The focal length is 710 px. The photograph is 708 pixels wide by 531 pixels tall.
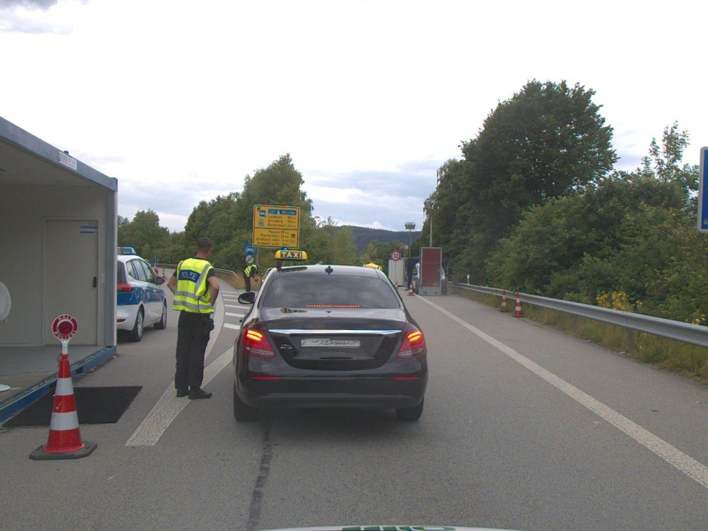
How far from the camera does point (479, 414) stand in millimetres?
7436

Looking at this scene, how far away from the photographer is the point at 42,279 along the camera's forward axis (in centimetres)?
1177

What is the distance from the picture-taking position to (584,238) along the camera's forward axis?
23.5m

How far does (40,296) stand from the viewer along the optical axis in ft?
38.6

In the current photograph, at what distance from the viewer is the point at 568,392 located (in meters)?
8.76

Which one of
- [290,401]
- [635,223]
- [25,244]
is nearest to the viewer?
[290,401]

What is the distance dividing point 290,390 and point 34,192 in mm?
7724

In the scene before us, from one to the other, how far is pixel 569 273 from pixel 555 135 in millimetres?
18905

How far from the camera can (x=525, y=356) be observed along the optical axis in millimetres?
12185

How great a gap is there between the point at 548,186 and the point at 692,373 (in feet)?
109

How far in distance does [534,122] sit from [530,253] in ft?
66.4

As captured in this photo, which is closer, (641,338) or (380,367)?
(380,367)

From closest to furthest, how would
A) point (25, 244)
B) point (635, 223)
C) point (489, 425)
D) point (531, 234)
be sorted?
point (489, 425)
point (25, 244)
point (635, 223)
point (531, 234)

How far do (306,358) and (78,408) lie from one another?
1.87 metres

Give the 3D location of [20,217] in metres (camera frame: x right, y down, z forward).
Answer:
(-5.43, -0.75, 11.68)

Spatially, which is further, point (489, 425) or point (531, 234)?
point (531, 234)

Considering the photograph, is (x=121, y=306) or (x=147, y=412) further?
(x=121, y=306)

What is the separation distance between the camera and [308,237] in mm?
62209

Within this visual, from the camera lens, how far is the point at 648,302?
705 inches

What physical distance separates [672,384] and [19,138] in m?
8.44

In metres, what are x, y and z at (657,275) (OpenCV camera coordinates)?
(8.13, 0.24, 19.06)

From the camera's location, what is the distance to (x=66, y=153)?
8.95m

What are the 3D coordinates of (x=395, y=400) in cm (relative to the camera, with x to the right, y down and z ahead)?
(35, 107, 598)
